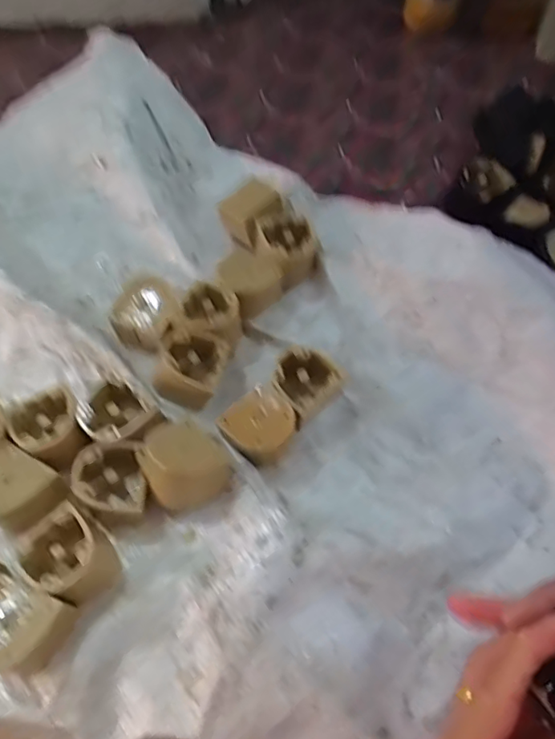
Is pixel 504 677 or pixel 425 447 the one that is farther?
pixel 425 447

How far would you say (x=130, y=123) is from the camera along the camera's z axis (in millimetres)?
539

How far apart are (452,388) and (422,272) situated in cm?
9.5

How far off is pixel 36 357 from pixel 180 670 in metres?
0.262

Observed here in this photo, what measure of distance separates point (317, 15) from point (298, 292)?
1.499ft

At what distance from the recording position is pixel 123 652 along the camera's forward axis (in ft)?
1.096

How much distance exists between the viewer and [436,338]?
42.5 cm

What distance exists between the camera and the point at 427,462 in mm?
402

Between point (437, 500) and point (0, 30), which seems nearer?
point (437, 500)

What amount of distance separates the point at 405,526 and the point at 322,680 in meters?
0.107

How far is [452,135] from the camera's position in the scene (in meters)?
0.568

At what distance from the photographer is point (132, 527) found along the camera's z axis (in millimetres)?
374

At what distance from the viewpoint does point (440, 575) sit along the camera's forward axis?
356mm

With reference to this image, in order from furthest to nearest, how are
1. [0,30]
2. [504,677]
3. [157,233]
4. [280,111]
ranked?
[0,30] > [280,111] > [157,233] > [504,677]

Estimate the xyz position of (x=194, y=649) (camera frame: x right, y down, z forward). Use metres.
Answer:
(-0.050, 0.169, 0.325)

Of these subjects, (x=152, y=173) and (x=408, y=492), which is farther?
(x=152, y=173)

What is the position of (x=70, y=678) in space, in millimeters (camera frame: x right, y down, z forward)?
(-126, 188, 329)

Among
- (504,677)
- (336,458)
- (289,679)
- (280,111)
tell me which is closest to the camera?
(504,677)

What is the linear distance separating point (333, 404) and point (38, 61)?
23.20 inches

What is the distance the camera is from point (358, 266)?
1.500 ft

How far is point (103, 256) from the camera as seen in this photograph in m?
0.493

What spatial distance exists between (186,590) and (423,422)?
0.209 metres

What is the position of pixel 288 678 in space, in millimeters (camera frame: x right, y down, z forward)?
(6, 180, 314)
